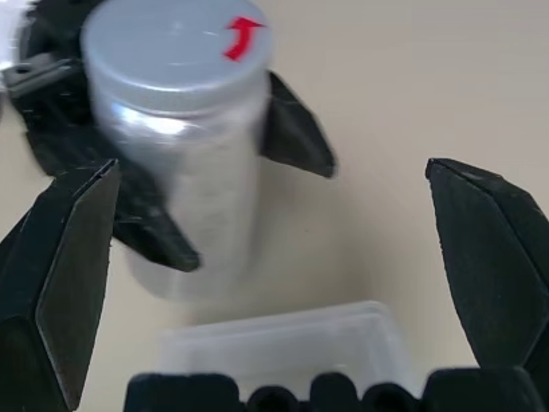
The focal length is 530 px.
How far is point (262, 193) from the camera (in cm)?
31.5
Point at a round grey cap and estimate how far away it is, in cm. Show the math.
Pixel: (179, 46)
Endpoints: (82, 46), (271, 46)
Apparent size = 271 - 82 = 189 px
Actual size: about 5.1 cm
Depth = focal length * actual size / apparent size = 530 * 5.1 / 189 = 14.3 cm
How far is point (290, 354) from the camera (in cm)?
23.6
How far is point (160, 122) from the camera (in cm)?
14.0
